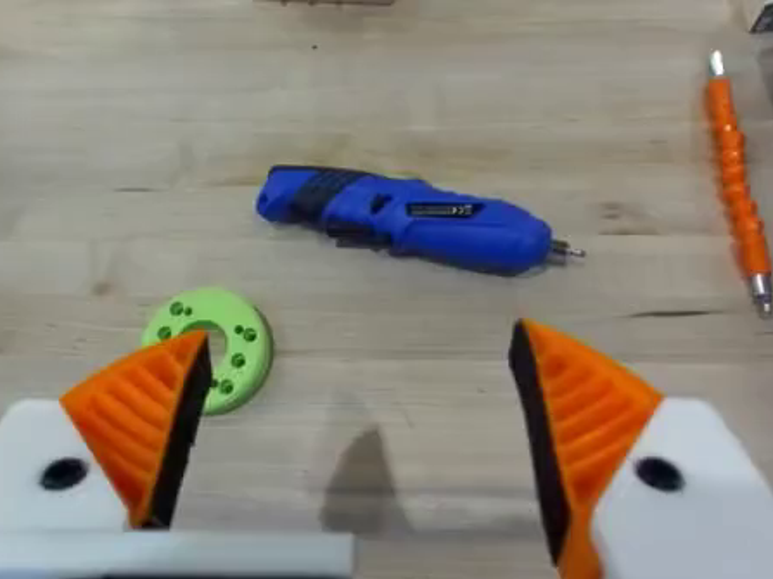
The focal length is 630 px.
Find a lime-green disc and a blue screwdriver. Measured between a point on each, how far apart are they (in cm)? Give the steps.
Lime-green disc: at (210, 310), depth ≈ 44.0 cm
Blue screwdriver: at (402, 216), depth ≈ 42.4 cm
Gap across the image ≈ 14.6 cm
Depth gap = 44.0 − 42.4 = 1.6 cm
Straight-line distance = √(gap across the image² + depth gap²) = √(14.6² + 1.6²) = 14.7 cm
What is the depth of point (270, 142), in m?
0.505
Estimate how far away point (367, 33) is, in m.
0.531
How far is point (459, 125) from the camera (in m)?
0.491
